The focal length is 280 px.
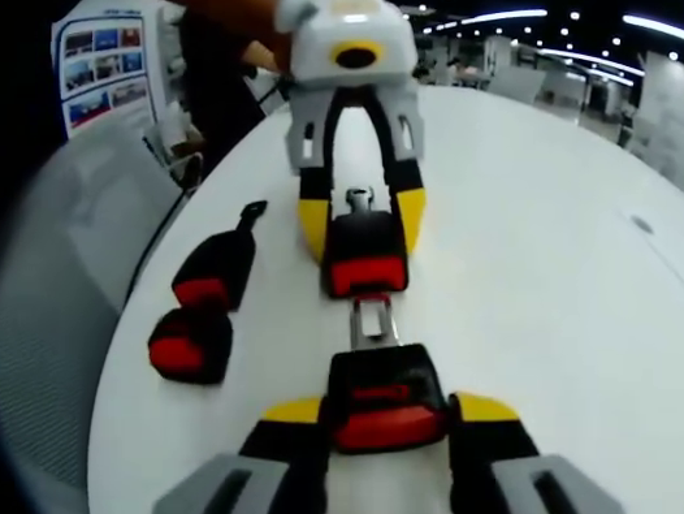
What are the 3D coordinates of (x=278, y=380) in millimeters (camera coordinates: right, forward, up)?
(-36, 136, -66)

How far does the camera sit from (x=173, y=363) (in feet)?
0.410

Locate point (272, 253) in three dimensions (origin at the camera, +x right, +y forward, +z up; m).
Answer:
(-0.058, 0.225, 0.004)

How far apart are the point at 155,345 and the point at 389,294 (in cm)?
15.0

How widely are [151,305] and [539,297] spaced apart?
0.307m

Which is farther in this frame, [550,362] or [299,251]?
[299,251]

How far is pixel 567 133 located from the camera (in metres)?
0.548

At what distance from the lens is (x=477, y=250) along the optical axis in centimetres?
19.6

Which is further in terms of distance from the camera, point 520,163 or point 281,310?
point 520,163

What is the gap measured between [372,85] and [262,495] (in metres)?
0.210

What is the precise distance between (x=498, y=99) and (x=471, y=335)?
1.330 m

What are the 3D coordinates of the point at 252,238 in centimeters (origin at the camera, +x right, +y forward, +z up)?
(-7.3, 21.7, 1.6)

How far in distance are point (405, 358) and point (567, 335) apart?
0.370 feet

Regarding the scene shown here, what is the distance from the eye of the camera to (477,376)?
120 mm

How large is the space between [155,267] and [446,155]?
1.314 feet

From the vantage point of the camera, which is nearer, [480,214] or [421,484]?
[421,484]

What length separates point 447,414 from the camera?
0.089 meters

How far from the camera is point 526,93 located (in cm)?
97.2

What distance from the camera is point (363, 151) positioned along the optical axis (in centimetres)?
40.0

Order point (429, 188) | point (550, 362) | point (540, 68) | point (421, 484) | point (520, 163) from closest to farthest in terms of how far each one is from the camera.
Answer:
point (421, 484), point (550, 362), point (429, 188), point (520, 163), point (540, 68)

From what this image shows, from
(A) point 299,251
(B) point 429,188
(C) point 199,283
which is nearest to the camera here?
(C) point 199,283

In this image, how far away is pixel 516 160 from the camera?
34.6cm

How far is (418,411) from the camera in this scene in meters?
0.090
